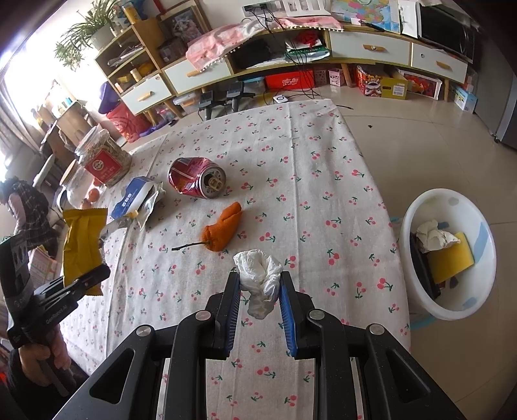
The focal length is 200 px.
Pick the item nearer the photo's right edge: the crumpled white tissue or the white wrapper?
The crumpled white tissue
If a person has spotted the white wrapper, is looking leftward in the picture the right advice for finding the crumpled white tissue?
No
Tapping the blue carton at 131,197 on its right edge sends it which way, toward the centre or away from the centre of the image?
Away from the centre
